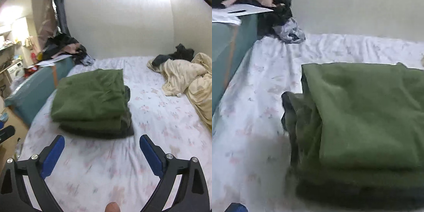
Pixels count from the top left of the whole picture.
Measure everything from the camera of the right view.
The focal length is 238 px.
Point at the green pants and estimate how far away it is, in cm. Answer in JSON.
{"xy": [377, 129], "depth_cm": 35.1}
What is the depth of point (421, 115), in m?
0.38
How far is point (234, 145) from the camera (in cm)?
43.4
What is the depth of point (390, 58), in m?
1.08
